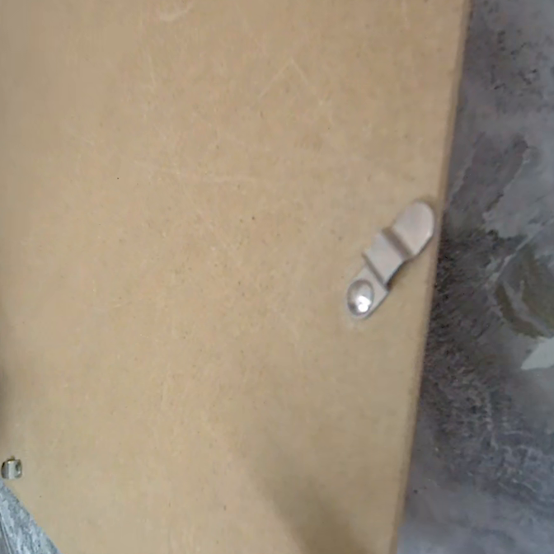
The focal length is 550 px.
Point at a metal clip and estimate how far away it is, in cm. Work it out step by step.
Position in the image: (406, 237)
Edge pixels: (348, 308), (429, 205)
Apparent span = √((429 - 348)² + (308 - 205)²) = 131 px
Real span ≈ 2.4 cm
Depth = focal length × real span / apparent span = 550 × 2.4 / 131 = 10.1 cm
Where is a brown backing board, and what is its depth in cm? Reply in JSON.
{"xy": [229, 0], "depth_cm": 13.7}
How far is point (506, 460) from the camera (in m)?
0.138
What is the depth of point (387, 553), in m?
0.103
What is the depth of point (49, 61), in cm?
22.8
